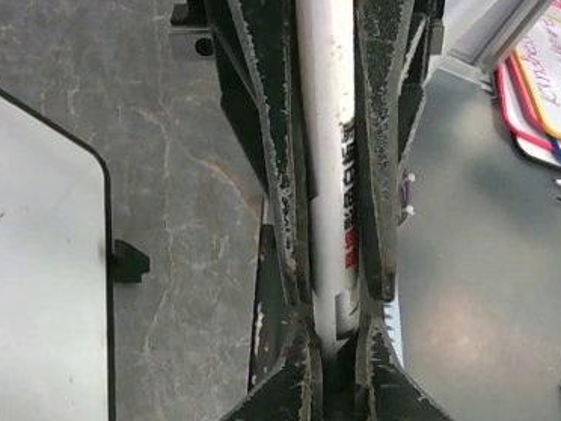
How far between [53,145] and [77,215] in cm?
5.1

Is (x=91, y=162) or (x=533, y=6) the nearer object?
(x=91, y=162)

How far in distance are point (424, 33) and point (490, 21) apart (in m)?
0.657

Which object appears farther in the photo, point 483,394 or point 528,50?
point 528,50

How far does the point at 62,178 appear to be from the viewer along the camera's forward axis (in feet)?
1.347

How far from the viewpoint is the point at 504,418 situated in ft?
1.584

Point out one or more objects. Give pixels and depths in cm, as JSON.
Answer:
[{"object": "white marker", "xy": [326, 116], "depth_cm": 11.5}]

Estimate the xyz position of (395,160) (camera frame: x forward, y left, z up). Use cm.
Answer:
(11.9, -2.3, 1.0)

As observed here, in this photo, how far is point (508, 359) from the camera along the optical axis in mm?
524

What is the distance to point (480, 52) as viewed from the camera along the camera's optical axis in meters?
0.794

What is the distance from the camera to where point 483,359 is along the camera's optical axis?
0.514 meters

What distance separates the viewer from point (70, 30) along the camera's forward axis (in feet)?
1.845

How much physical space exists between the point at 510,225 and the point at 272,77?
23.04 inches

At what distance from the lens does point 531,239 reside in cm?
64.4

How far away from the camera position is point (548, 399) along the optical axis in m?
0.513

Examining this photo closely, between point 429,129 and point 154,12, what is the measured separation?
1.058ft

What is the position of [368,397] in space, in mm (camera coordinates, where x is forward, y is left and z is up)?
(92, -14, -30)

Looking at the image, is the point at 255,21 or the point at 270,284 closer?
the point at 255,21
